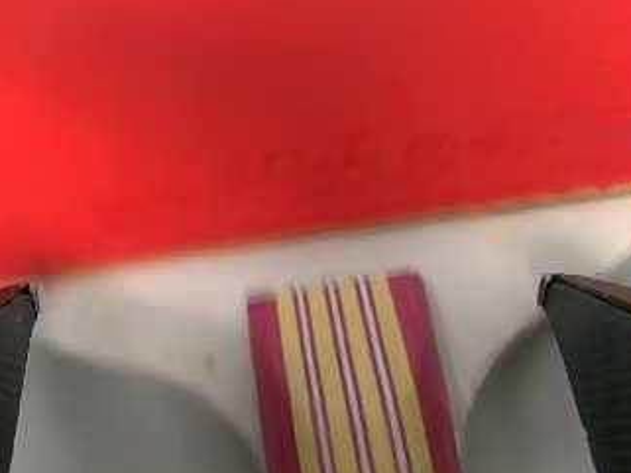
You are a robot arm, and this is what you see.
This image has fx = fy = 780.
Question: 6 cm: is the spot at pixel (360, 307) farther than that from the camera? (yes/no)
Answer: Yes

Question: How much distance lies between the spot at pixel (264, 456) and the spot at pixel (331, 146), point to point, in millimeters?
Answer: About 46 mm

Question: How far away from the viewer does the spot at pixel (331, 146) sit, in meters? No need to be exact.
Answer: About 0.11 m

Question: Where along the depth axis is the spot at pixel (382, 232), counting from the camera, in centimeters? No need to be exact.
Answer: About 11 cm

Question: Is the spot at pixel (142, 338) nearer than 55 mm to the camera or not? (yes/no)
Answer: No

